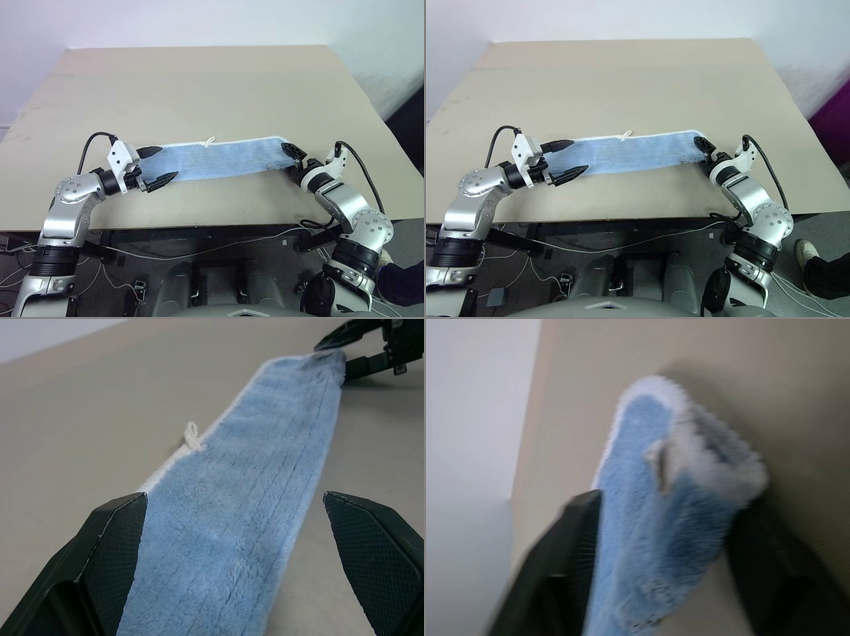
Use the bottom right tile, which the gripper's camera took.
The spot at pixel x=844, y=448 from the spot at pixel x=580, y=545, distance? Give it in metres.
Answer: A straight line from the spot at pixel x=844, y=448 to the spot at pixel x=580, y=545 would be 0.071 metres long.
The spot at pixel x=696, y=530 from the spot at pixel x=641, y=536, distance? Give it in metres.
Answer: A straight line from the spot at pixel x=696, y=530 to the spot at pixel x=641, y=536 would be 0.026 metres long.
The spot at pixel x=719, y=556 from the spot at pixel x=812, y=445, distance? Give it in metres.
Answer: A straight line from the spot at pixel x=719, y=556 to the spot at pixel x=812, y=445 would be 0.040 metres long.
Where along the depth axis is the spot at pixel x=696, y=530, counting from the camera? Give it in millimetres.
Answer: The spot at pixel x=696, y=530 lies at roughly 75 millimetres from the camera.
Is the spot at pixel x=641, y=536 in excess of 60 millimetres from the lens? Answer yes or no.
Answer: Yes.
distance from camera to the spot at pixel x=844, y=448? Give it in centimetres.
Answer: Seen from the camera, the spot at pixel x=844, y=448 lies at a depth of 6.3 centimetres.
